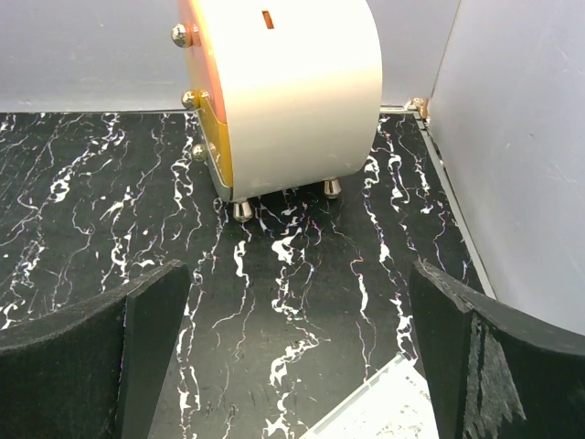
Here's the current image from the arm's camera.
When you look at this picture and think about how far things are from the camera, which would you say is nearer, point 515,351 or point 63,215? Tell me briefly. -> Point 515,351 is closest.
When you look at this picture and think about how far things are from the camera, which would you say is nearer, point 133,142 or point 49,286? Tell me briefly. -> Point 49,286 is closest.
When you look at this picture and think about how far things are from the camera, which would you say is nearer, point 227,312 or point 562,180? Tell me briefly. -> Point 562,180 is closest.
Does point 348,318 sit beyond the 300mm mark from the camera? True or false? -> true
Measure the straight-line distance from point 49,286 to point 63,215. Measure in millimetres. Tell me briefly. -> The distance is about 108mm.
